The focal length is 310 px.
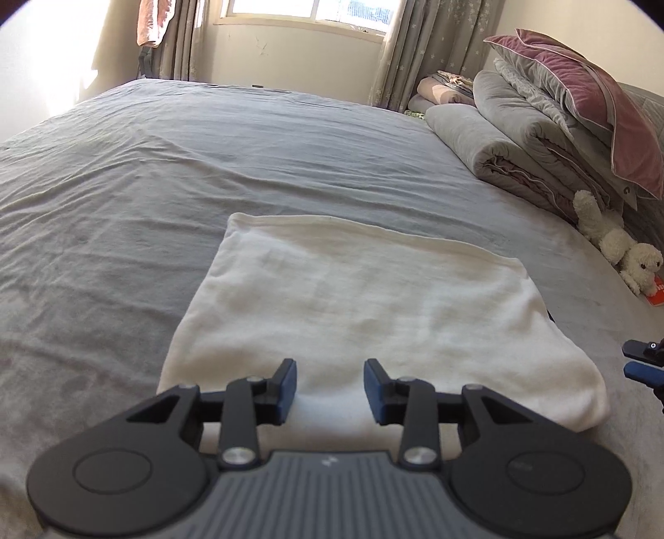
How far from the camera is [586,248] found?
535mm

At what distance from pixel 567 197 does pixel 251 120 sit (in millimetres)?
864

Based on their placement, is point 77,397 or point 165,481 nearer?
point 165,481

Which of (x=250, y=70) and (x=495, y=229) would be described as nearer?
(x=495, y=229)

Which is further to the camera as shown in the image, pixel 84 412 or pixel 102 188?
pixel 102 188

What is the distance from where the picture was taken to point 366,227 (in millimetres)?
311

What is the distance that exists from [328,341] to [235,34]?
2566mm

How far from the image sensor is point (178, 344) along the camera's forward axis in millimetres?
164

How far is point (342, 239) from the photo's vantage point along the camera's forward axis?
11.53 inches

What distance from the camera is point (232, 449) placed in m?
0.062

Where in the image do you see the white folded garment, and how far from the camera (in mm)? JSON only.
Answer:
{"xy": [373, 299], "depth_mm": 247}

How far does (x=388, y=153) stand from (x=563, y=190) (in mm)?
510

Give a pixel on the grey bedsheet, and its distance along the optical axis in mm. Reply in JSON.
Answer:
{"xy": [165, 165], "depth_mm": 390}

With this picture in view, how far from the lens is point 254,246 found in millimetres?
259

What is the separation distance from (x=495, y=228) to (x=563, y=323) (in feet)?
0.678

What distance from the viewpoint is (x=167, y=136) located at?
0.489 metres

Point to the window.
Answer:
(307, 10)

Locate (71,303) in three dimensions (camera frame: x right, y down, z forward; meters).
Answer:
(-0.207, 0.009, 0.184)

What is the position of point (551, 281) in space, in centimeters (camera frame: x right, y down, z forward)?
(32.8, -1.6, 37.5)

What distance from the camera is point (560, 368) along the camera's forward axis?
212 mm
